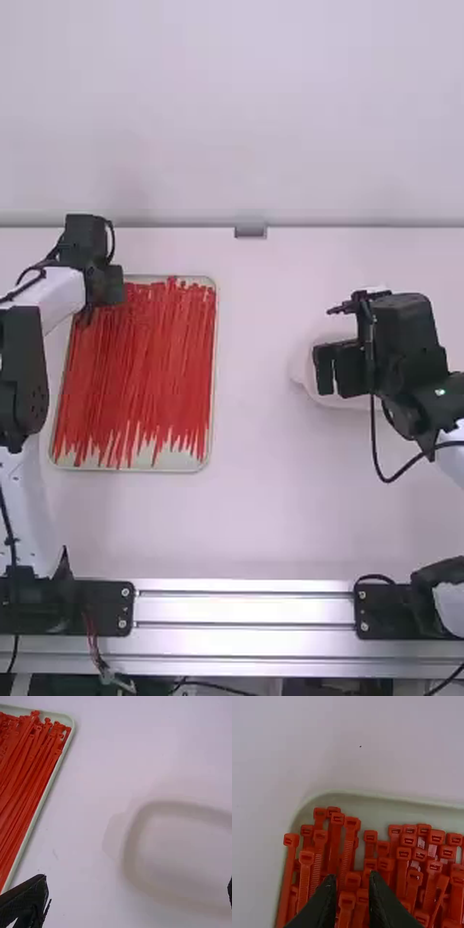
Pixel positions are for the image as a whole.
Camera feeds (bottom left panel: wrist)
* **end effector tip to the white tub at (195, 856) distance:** 20 centimetres.
